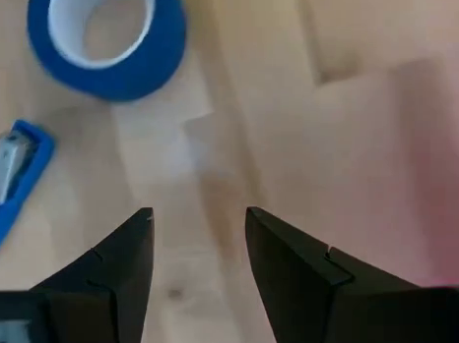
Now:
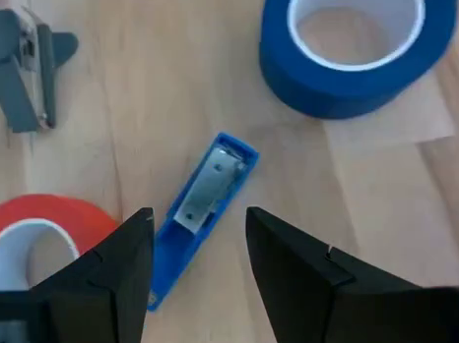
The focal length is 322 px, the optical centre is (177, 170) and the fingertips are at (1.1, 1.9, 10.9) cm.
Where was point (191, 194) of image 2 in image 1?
out of view
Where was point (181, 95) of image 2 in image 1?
out of view
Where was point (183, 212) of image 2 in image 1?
out of view
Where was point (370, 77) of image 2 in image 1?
[117, 71]
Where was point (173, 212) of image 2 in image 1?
out of view
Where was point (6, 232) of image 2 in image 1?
out of view
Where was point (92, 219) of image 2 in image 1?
out of view
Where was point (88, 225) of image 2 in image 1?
out of view
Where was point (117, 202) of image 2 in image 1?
out of view
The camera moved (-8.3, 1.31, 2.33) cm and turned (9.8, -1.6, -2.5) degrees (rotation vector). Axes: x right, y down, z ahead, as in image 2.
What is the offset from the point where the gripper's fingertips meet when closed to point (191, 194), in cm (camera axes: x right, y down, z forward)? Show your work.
Same point in image 1: out of view, so can't triangulate
Estimated depth ≈ 12.6 cm
Right of the camera = (x - centre x) * depth / focal length = (191 - 177) * 12.6 / 322 = 0.5 cm
Down from the camera = (y - centre y) * depth / focal length = (194 - 170) * 12.6 / 322 = 0.9 cm
Offset = (right, down, depth) - fingertips = (0.5, 0.9, 12.6) - (1.1, 1.9, 10.9) = (-0.6, -1.0, 1.7) cm
Between the fingers? no
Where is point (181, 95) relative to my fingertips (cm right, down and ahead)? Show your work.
Same point in image 1: out of view, so can't triangulate
Estimated depth ≈ 14.1 cm
Right of the camera = (x - centre x) * depth / focal length = (181 - 177) * 14.1 / 322 = 0.2 cm
Down from the camera = (y - centre y) * depth / focal length = (95 - 170) * 14.1 / 322 = -3.3 cm
Offset = (right, down, depth) - fingertips = (0.2, -3.3, 14.1) - (1.1, 1.9, 10.9) = (-0.9, -5.2, 3.2) cm
Between the fingers? no
